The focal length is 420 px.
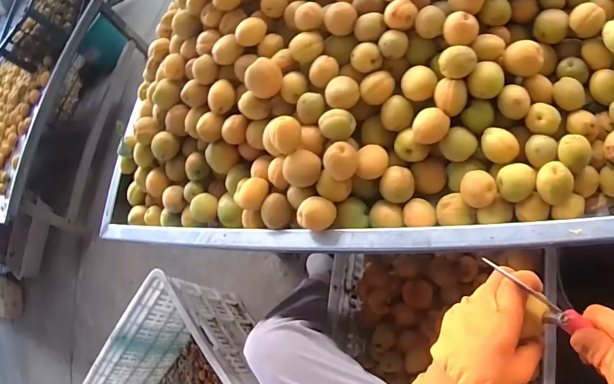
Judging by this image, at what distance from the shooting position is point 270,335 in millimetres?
528

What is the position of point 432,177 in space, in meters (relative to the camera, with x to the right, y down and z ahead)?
(0.151, -0.018, 0.488)

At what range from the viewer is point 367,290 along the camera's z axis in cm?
69.0

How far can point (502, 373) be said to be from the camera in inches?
10.39

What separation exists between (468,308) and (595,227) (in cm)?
19.2

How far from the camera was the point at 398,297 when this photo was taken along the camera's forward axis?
2.238ft

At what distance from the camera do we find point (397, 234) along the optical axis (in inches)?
18.18

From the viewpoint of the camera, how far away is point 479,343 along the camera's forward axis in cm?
27.1

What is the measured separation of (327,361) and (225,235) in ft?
0.703

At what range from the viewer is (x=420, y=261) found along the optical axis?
702mm

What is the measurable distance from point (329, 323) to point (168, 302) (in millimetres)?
467

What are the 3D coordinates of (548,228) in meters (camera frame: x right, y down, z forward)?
(0.246, 0.042, 0.379)

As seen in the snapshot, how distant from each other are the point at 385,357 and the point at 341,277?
0.483ft

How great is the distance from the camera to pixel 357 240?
1.587ft

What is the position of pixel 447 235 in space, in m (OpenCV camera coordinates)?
(0.151, 0.048, 0.432)

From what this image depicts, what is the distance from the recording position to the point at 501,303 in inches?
10.76
